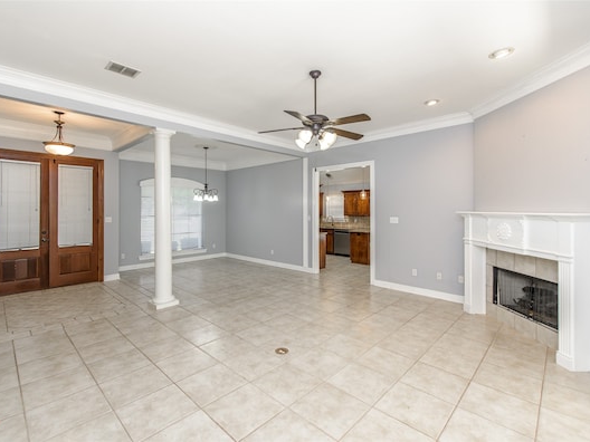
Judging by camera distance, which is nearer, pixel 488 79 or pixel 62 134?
pixel 488 79

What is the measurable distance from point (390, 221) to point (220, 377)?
3948 millimetres

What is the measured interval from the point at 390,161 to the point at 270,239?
3.73m

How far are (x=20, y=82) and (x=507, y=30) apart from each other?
4.78m

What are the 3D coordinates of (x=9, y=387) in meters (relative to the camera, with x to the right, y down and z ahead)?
(-2.39, 1.40, 2.42)

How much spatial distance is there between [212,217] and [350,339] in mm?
6587

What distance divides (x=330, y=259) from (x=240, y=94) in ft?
20.1

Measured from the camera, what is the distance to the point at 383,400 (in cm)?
228

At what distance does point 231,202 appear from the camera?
9016mm

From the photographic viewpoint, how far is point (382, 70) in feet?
10.3

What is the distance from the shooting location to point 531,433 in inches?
76.7

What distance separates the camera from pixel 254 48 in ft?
8.82

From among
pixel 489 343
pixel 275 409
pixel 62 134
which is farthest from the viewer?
pixel 62 134

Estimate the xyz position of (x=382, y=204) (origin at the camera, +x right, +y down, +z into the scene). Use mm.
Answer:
(1630, -300, 5489)

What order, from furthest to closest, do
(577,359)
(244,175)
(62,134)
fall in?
(244,175)
(62,134)
(577,359)

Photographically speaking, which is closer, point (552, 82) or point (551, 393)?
point (551, 393)

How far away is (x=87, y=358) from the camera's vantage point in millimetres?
2902

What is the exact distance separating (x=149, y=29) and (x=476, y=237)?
4.43m

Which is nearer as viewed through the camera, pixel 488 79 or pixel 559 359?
pixel 559 359

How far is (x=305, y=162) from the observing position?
6844 millimetres

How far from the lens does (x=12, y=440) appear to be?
73.1 inches

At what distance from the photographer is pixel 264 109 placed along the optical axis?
14.1 feet

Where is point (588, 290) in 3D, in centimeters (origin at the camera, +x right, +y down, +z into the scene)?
(267, 64, 271)
